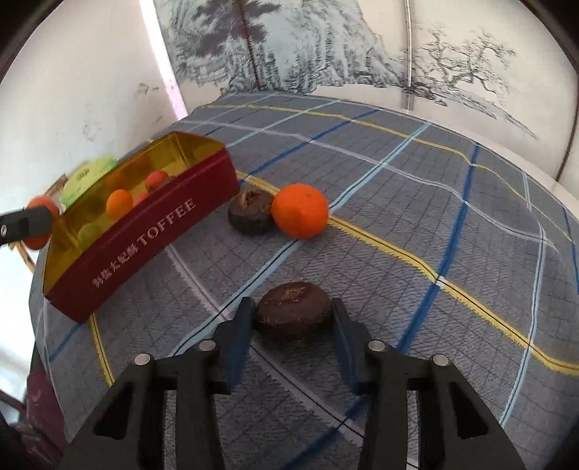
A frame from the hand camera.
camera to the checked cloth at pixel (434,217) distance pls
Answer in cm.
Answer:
It's about 16.5 centimeters away.
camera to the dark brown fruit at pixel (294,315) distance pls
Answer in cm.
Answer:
It's about 10.1 centimeters away.
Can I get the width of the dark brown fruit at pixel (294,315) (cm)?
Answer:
3.8 centimeters wide.
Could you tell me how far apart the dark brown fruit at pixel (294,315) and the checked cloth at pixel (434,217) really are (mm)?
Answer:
Straight line: 151 millimeters.
